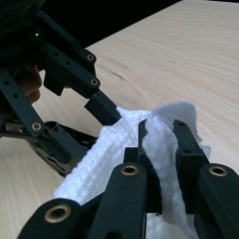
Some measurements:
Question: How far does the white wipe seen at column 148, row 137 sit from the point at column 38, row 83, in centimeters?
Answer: Approx. 15.2 centimeters

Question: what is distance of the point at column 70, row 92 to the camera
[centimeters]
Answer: Approx. 37.6 centimeters

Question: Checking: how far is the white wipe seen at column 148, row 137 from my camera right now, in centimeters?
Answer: Approx. 8.1 centimeters

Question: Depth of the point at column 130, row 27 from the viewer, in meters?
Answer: Approx. 0.532 meters

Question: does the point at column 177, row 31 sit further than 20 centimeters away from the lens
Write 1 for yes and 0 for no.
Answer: 1

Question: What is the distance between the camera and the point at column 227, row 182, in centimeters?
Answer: Approx. 6.0 centimeters

